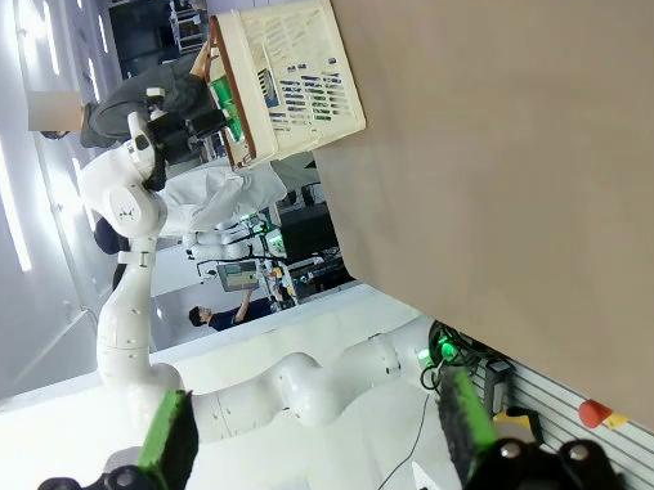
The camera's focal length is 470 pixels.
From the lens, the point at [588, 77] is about 311 mm away.
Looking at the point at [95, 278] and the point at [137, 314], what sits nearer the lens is the point at [137, 314].
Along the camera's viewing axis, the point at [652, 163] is 279 mm out.
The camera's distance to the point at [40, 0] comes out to 4031 mm.
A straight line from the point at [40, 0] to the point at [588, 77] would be 5754 mm long.
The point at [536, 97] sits 379 mm from the camera.
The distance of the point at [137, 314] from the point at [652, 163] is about 878 mm.
